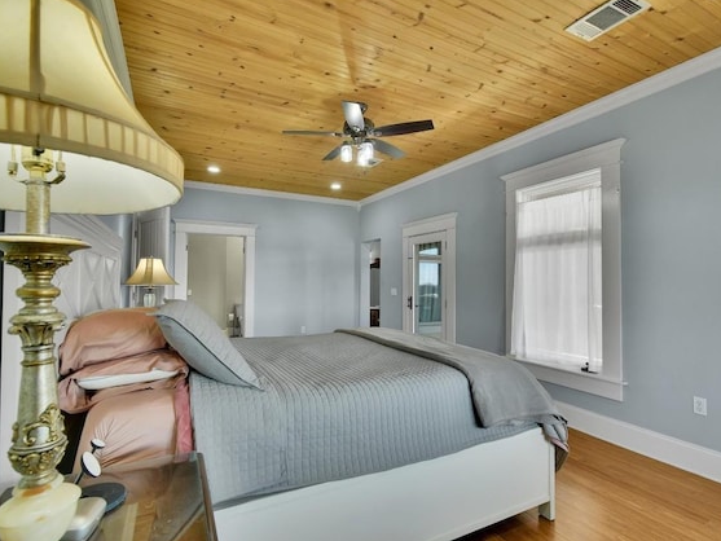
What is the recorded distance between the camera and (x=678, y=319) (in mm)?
2515

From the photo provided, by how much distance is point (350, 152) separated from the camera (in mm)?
2912

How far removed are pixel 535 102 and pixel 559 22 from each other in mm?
987

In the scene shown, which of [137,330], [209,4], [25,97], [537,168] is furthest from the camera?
[537,168]

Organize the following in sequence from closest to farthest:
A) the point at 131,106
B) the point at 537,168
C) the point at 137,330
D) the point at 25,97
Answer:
the point at 25,97 < the point at 131,106 < the point at 137,330 < the point at 537,168

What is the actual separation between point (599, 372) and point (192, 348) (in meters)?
3.00

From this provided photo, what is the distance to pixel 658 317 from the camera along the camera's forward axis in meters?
2.62

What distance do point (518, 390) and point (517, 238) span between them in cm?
215

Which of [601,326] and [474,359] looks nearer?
[474,359]

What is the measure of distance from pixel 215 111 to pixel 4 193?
274cm

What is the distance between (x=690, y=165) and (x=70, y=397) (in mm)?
3650

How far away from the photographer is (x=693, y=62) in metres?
2.44

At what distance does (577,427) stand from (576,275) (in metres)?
1.28

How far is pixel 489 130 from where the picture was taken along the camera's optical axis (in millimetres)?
3571

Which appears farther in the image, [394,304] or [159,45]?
[394,304]

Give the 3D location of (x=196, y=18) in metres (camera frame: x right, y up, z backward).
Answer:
(-0.91, 1.39, -2.05)

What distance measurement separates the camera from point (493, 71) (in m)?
2.58

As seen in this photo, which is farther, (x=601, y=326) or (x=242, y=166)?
(x=242, y=166)

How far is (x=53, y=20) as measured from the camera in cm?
47

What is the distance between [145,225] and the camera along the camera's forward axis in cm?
429

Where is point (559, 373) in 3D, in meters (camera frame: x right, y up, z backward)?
(1.75, -0.90, -3.24)

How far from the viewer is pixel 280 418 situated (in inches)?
53.7

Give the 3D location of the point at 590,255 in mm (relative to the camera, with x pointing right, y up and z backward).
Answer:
(1880, 121, -3022)
